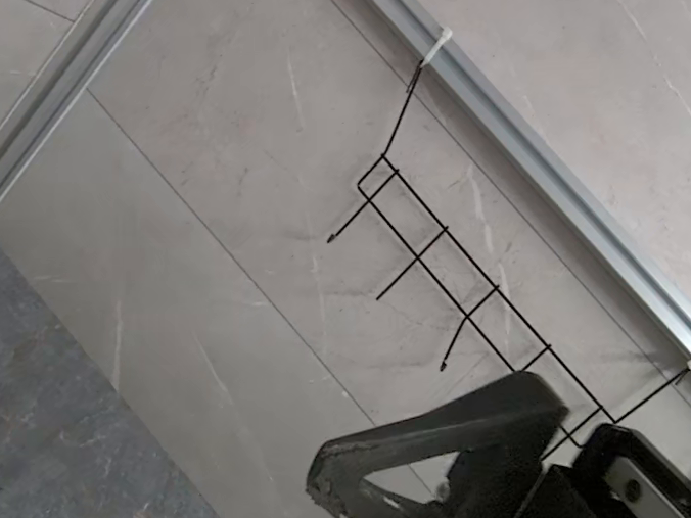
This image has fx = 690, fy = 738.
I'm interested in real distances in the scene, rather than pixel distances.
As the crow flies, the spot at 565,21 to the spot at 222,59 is 34.7 centimetres.
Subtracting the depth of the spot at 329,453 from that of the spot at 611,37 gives 50.3 centimetres.
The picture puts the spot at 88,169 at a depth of 79.1 centimetres.
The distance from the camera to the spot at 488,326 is 70.9 centimetres.
